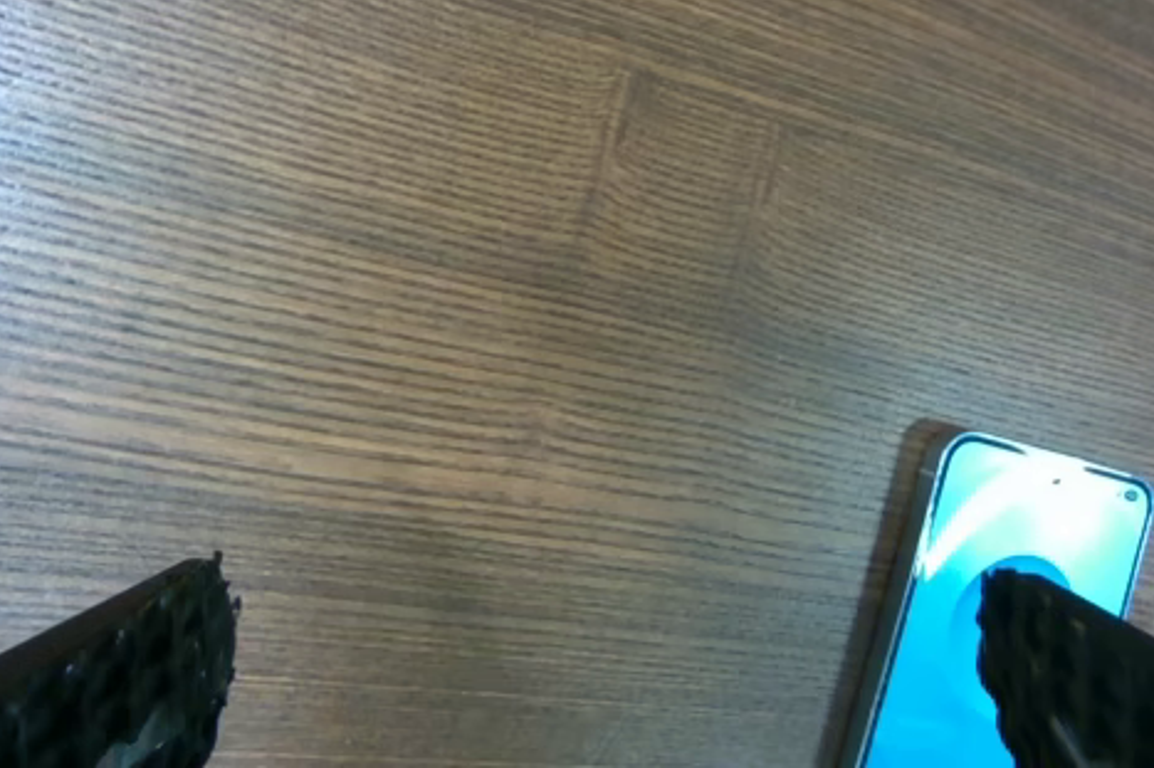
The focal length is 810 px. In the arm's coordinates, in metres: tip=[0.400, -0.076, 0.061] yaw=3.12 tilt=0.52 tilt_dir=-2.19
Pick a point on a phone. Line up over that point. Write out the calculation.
Phone: pixel (1029, 509)
Where the gripper would land: (508, 474)
Gap right in the image ≈ 0.129 m
Gap up in the image ≈ -0.015 m
Image right, in the arm's axes = (cos(yaw), sin(yaw)) = (cos(3.12), sin(3.12)) = (-1.000, 0.022)
Image up, in the arm's axes = (-sin(yaw), cos(yaw)) = (-0.022, -1.000)
Move = gap right · image right + gap up · image up = 0.129 · (-1.000, 0.022) + (-0.015) · (-0.022, -1.000) = (-0.129, 0.018) m
New position = tip + move = (0.400, -0.076) + (-0.129, 0.018) = (0.271, -0.058) m
Length of the move = √((-0.129)² + 0.018²) = 0.130 m
Lined up already (within 0.02 m)? 0.130 ≥ 0.02, so no
